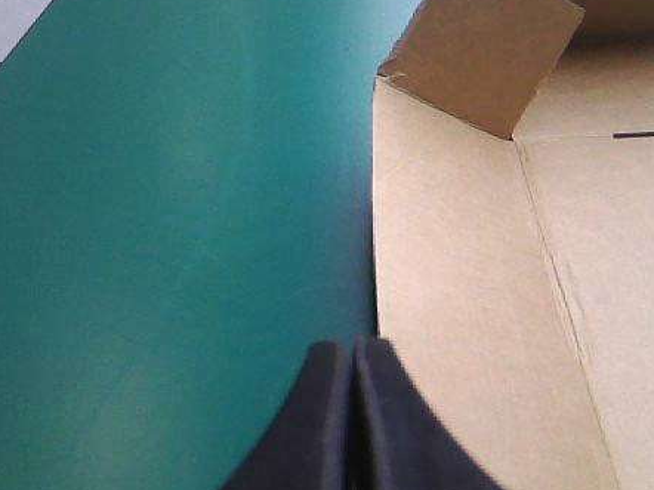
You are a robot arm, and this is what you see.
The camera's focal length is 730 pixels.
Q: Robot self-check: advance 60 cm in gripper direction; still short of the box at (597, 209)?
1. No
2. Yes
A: 1
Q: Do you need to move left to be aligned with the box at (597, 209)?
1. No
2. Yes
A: 1
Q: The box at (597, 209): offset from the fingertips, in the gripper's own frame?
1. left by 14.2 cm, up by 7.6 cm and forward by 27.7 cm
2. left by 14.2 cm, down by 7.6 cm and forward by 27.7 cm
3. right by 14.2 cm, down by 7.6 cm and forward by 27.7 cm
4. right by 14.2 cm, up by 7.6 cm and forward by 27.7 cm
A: 3
